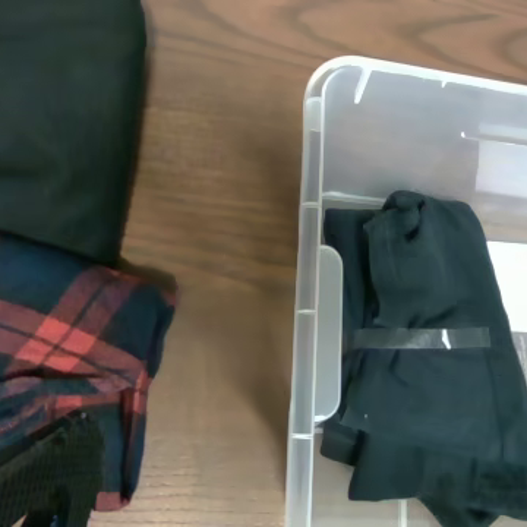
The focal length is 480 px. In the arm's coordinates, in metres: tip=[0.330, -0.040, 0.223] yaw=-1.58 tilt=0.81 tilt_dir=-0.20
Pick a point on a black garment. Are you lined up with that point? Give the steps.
Black garment: pixel (435, 365)
Going straight down, the gripper lands at: (247, 428)
Gap right in the picture ≈ 0.113 m
Gap up in the picture ≈ 0.039 m
Picture right, in the arm's axes = (cos(yaw), sin(yaw)) = (cos(-1.58), sin(-1.58)) = (-0.009, -1.000)
Picture up, in the arm's axes = (-sin(yaw), cos(yaw)) = (1.000, -0.009)
Move = gap right × picture right + gap up × picture up = 0.113 × (-0.009, -1.000) + 0.039 × (1.000, -0.009) = (0.038, -0.113) m
Target = tip + move = (0.330, -0.040) + (0.038, -0.113) = (0.368, -0.153) m
Length of the move = √(0.038² + (-0.113)²) = 0.119 m
Lined up (within 0.02 m)? 0.119 ≥ 0.02, so no
